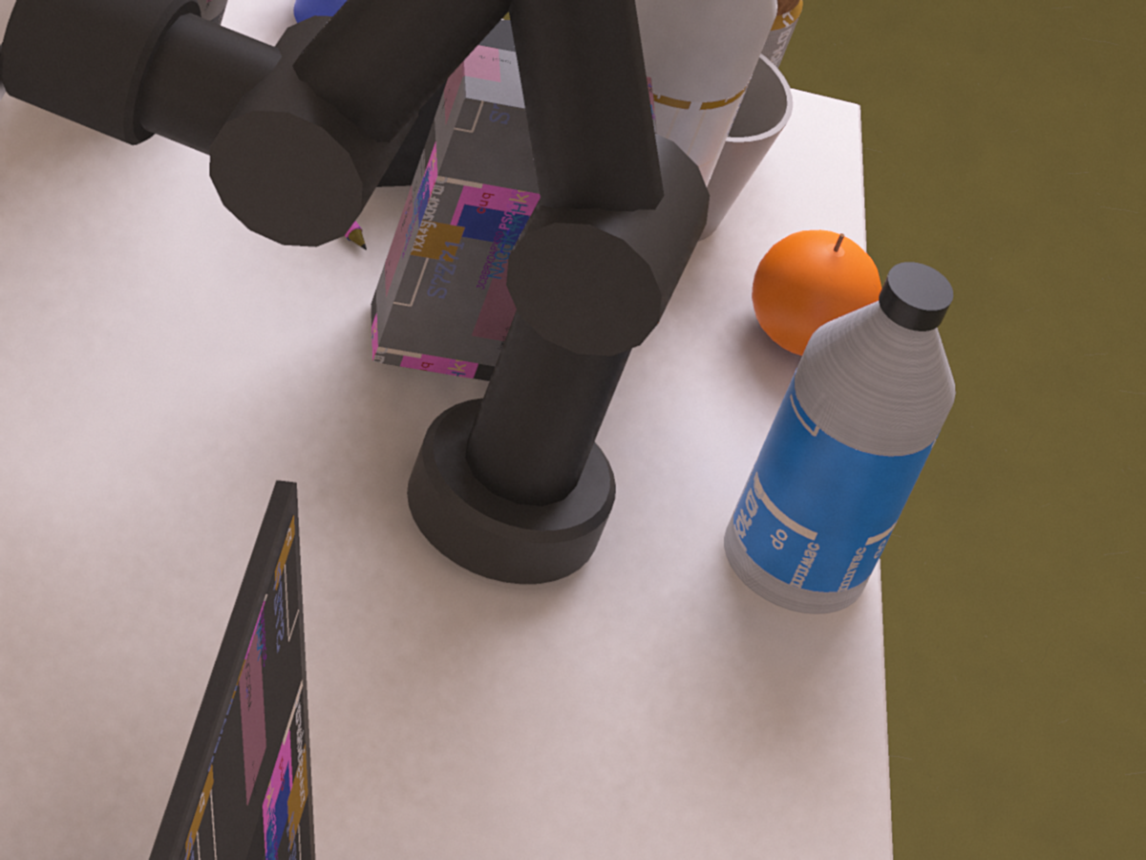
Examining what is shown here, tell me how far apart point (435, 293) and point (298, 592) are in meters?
0.350

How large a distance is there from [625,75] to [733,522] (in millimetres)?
281

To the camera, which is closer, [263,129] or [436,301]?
[263,129]

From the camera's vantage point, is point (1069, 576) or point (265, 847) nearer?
point (265, 847)

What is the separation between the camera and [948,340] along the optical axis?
3.551 meters

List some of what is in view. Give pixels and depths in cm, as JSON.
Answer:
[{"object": "bottle", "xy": [845, 448], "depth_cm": 190.6}]

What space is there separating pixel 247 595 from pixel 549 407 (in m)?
0.327

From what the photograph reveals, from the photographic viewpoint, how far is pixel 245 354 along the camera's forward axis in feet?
6.540

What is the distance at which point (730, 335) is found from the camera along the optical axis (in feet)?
6.885

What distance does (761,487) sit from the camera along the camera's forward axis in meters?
1.953

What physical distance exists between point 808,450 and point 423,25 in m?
0.285

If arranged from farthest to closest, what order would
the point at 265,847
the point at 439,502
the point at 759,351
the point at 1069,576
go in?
the point at 1069,576
the point at 759,351
the point at 439,502
the point at 265,847

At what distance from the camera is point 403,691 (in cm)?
187.1

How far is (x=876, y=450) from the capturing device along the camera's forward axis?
1.905m

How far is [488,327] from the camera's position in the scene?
6.565 ft

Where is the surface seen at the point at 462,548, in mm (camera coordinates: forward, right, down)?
(1922, -49, 52)

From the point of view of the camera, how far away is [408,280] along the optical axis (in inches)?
77.86

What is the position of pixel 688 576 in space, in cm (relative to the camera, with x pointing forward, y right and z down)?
(197.2, 5.2, 6.7)
